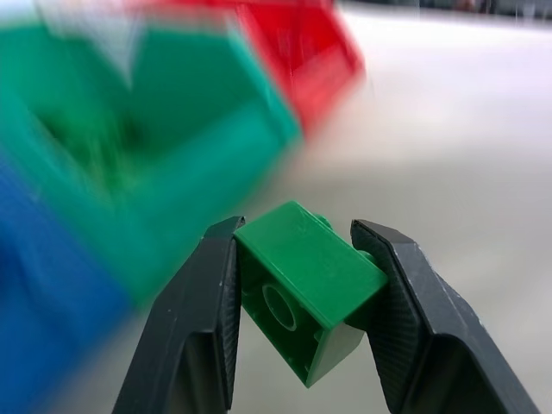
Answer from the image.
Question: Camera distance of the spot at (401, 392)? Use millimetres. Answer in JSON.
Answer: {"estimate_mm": 67}

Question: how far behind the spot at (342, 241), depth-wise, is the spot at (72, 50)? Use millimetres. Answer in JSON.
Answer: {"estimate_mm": 131}

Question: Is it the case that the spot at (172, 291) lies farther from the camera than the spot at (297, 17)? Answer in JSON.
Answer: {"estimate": false}

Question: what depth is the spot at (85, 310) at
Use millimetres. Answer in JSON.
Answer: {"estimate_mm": 96}

